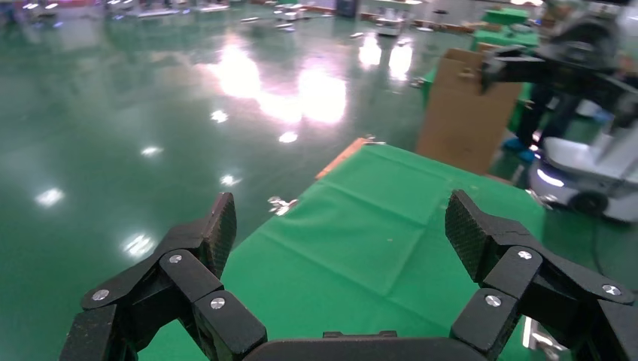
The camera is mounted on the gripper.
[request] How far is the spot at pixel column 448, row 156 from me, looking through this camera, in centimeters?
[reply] 157 centimeters
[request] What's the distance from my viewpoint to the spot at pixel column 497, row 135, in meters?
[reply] 1.41 meters
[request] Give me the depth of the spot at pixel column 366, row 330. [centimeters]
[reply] 58 centimeters
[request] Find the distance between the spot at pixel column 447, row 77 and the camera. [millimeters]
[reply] 1414 millimeters
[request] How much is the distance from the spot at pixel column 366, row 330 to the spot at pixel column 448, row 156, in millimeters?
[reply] 1196 millimeters
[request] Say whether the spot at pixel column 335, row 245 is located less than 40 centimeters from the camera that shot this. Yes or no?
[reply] No
